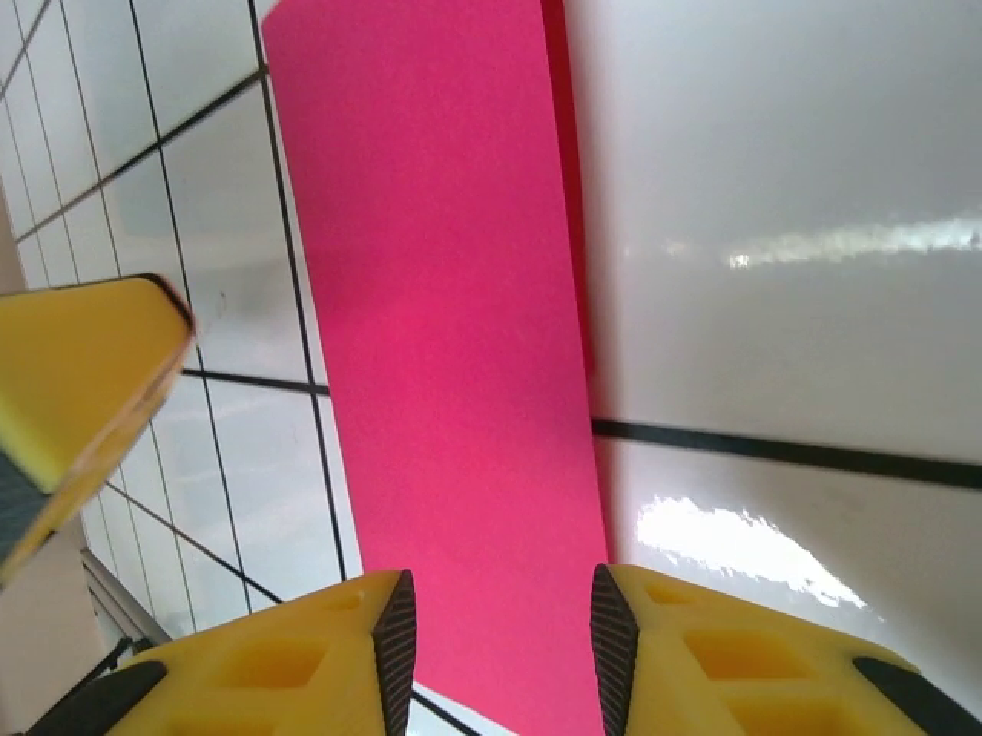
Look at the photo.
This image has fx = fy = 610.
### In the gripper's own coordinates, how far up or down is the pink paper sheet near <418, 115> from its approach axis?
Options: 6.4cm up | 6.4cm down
6.4cm up

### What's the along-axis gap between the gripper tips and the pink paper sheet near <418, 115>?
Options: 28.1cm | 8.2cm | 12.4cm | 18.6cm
8.2cm

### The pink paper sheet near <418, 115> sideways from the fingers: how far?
1.9cm to the left.

